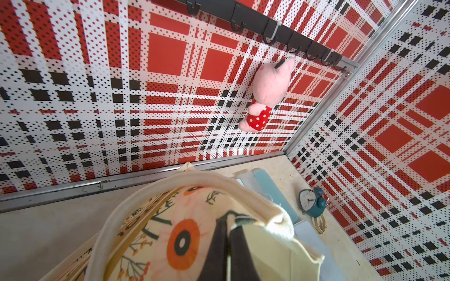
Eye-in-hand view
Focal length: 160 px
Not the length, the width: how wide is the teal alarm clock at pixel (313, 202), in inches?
3.7 inches.

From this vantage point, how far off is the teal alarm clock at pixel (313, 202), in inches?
23.0 inches.

